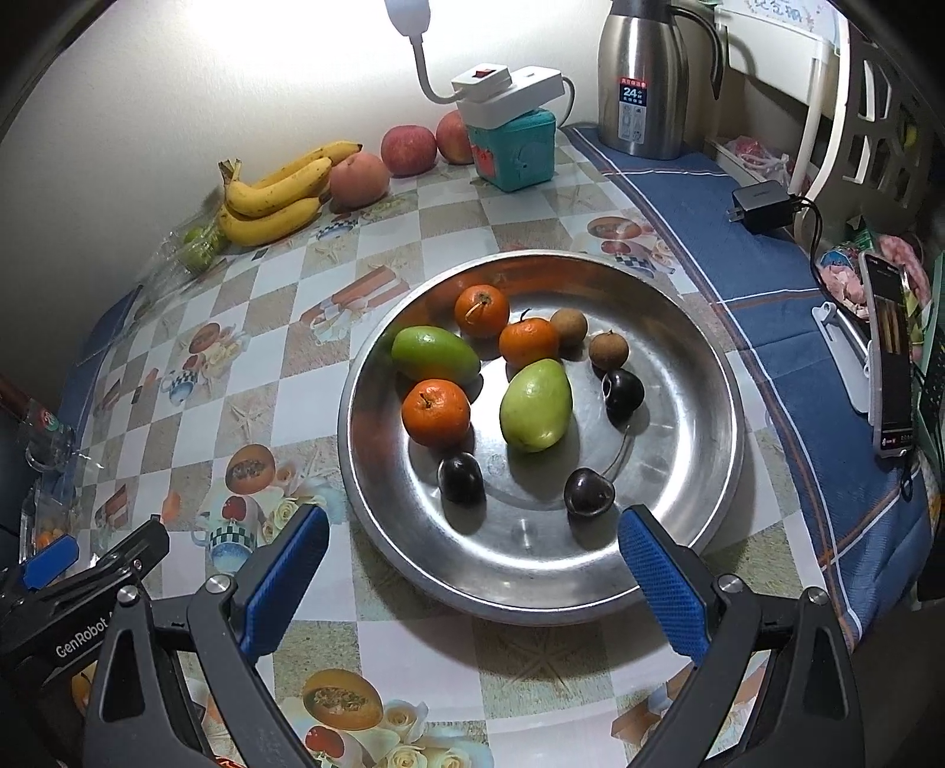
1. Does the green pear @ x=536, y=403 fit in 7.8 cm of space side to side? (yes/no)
Yes
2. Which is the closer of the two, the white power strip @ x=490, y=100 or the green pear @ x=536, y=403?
The green pear
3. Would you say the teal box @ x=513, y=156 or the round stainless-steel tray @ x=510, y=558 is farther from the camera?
The teal box
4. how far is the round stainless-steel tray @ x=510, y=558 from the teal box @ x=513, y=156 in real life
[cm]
About 35.7 cm
